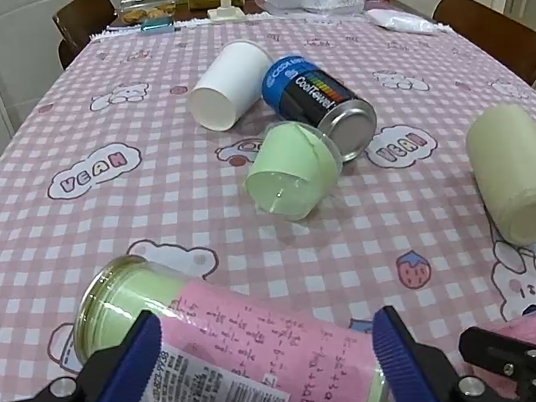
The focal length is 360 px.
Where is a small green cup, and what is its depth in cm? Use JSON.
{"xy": [292, 172], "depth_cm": 23.0}
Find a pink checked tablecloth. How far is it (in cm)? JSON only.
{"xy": [169, 204], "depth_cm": 27.7}
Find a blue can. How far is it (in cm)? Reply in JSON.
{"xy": [321, 105], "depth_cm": 27.3}
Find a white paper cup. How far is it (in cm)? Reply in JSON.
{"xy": [230, 85], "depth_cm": 32.0}
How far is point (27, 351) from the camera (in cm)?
18.3
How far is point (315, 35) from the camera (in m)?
0.578
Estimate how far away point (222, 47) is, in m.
0.533
